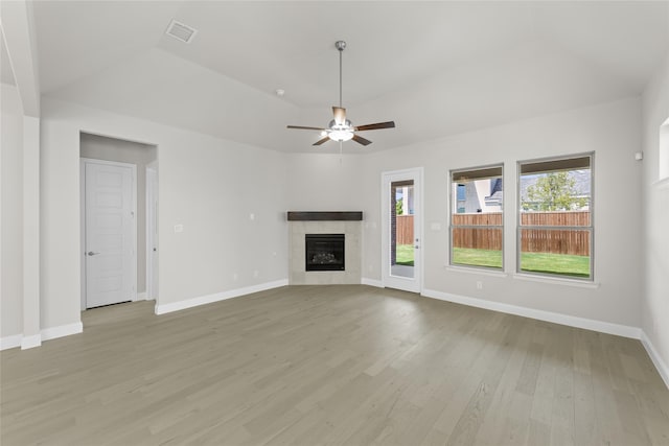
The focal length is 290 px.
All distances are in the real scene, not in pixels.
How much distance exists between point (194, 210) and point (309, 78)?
2886 mm

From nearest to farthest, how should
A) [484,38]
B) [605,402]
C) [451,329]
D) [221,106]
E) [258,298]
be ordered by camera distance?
[605,402], [484,38], [451,329], [221,106], [258,298]

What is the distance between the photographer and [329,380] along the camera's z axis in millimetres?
2562

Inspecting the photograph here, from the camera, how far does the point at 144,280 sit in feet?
17.5

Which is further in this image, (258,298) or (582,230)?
(258,298)

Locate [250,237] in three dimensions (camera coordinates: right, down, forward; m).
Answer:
(-1.70, 0.30, 5.76)

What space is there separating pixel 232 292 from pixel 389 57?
4.64 m

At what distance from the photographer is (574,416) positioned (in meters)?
2.10

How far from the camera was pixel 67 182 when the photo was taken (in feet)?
11.9

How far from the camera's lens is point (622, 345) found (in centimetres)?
326

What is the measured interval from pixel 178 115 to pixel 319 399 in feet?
14.3

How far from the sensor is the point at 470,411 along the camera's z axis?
215 cm

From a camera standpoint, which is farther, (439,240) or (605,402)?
(439,240)

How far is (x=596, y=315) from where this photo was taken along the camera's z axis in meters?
3.69

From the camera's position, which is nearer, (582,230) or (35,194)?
(35,194)

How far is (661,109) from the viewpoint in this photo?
8.86ft

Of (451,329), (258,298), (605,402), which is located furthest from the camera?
(258,298)

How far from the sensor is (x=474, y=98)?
4129 millimetres

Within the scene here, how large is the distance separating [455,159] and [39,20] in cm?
531

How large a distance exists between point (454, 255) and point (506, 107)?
249cm

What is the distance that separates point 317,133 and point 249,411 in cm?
484

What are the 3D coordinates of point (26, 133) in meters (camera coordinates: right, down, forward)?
(-3.51, -1.02, 3.25)

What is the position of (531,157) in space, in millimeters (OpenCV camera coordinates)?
(2906, -971, 4211)
